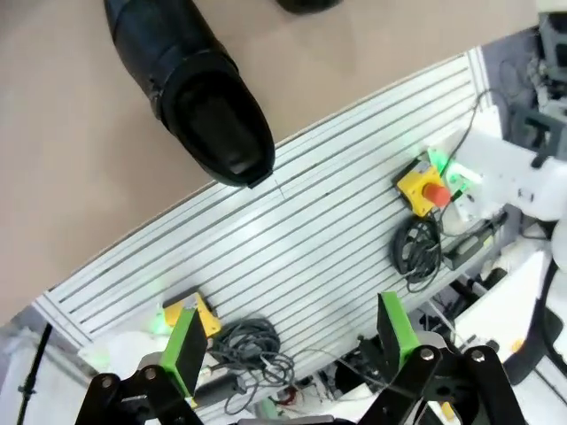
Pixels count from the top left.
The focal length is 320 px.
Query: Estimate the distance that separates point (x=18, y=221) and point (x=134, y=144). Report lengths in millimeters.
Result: About 182 millimeters.
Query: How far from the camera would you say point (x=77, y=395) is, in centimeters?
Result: About 133.3 centimeters.
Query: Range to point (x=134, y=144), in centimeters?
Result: About 30.9 centimeters.
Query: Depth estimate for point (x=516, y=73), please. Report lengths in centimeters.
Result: About 151.5 centimeters.
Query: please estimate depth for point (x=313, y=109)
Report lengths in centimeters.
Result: About 35.7 centimeters.
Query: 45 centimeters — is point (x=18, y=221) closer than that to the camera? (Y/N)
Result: Y.
